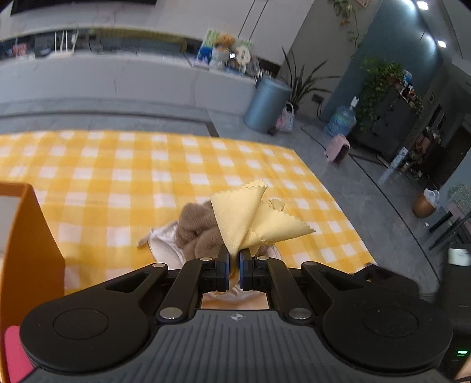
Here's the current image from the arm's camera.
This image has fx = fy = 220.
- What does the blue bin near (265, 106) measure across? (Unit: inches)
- 9 inches
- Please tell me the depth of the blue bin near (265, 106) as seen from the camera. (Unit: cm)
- 143 centimeters
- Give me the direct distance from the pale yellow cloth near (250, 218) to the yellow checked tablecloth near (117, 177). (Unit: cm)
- 23 centimeters
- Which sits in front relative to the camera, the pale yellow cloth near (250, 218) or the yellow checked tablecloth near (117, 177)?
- the pale yellow cloth
